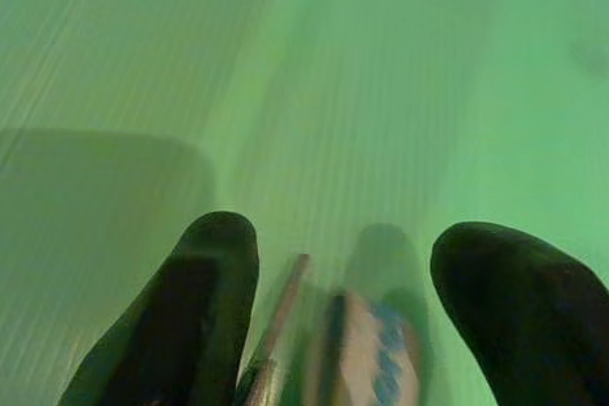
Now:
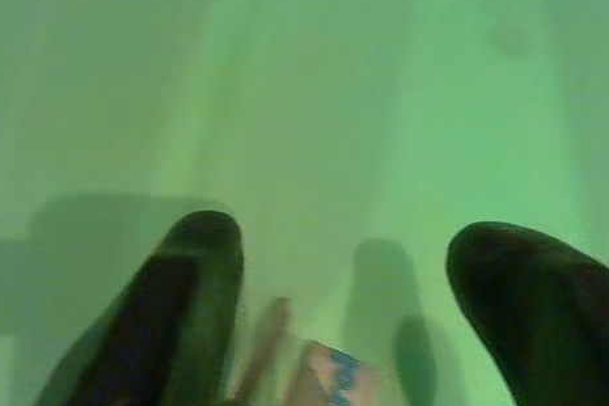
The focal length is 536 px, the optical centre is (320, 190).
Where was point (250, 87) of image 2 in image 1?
[338, 46]
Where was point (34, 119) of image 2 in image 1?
[110, 28]
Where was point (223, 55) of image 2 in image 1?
[313, 8]
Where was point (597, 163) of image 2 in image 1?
out of view
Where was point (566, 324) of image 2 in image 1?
on the gripper
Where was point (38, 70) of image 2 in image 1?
out of view
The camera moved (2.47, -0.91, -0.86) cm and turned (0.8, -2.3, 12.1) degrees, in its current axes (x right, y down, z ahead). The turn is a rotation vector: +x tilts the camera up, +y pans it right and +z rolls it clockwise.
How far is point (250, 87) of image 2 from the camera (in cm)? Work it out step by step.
In image 1: (338, 46)
Lens distortion: small
Corrected for the turn = (338, 46) rotated by (-0.8, 2.3, -12.1) degrees = (330, 51)
Parallax in x = 330 − 250 = 80 px
Pixels from centre = 330 − 320 = 10 px
Depth = (focal length × move right − pixels from centre × move ahead) / parallax = (536 × 2.47 − 10 × (-0.86)) / 80 = (1323.92 − (-8.6)) / 80 = 1332.52 / 80 = 16.7 cm
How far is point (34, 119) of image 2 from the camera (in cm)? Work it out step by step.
In image 1: (110, 28)
Lens distortion: small
Corrected for the turn = (110, 28) rotated by (-0.8, 2.3, -12.1) degrees = (107, 83)
Parallax in x = 107 − 34 = 73 px
Pixels from centre = 107 − 320 = -213 px
Depth = (focal length × move right − pixels from centre × move ahead) / parallax = (536 × 2.47 − (-213) × (-0.86)) / 73 = (1323.92 − 183.18) / 73 = 1140.74 / 73 = 15.6 cm
